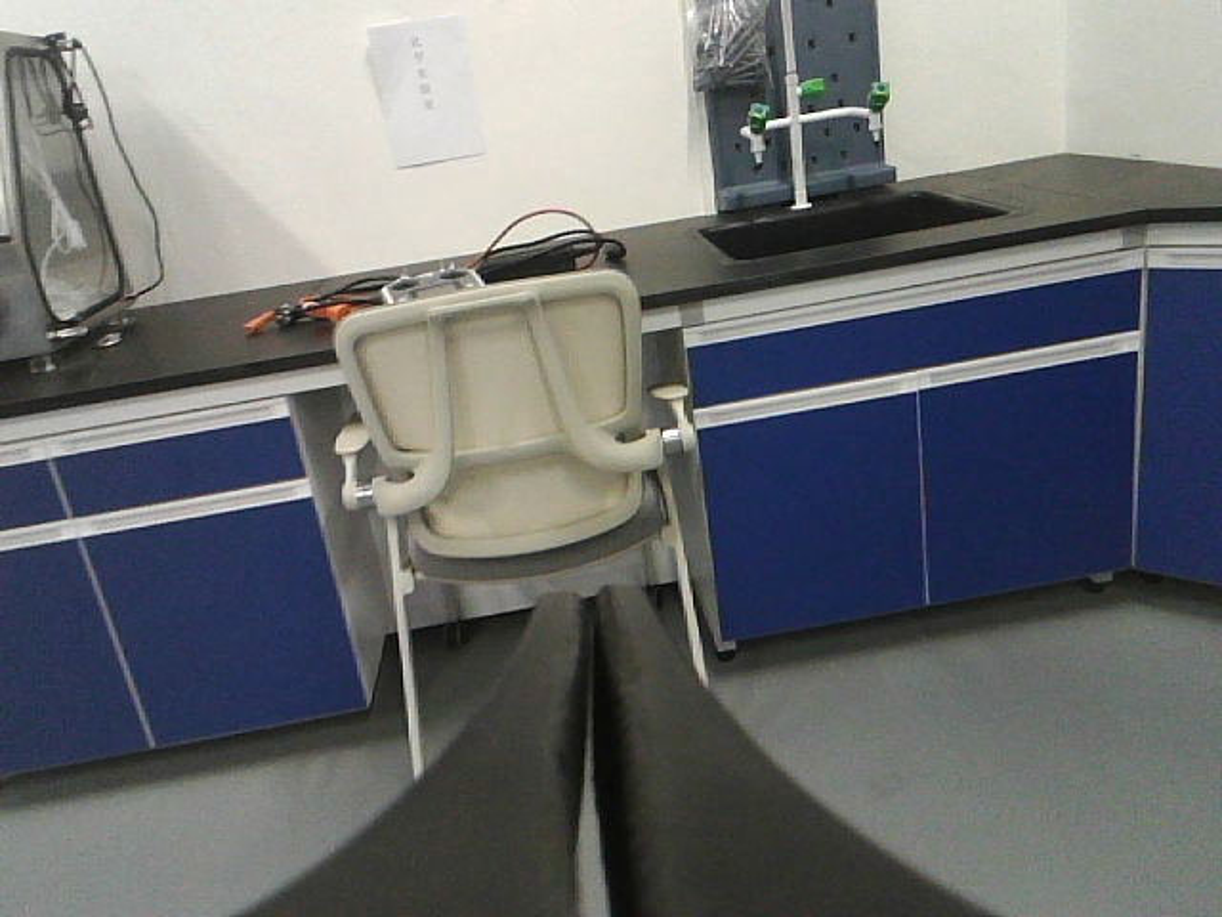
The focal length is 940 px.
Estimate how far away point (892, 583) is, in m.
1.76
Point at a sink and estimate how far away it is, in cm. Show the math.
Pixel: (848, 218)
Endpoints: (711, 242), (963, 198)
Apparent size = √((963 − 711)² + (242 − 198)²) = 256 px
True size ≈ 49.3 cm
Distance from the camera = focal length × true size / apparent size = 940 × 49.3 / 256 = 181.0 cm
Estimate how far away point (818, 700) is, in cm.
169.1
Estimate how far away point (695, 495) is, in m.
1.71
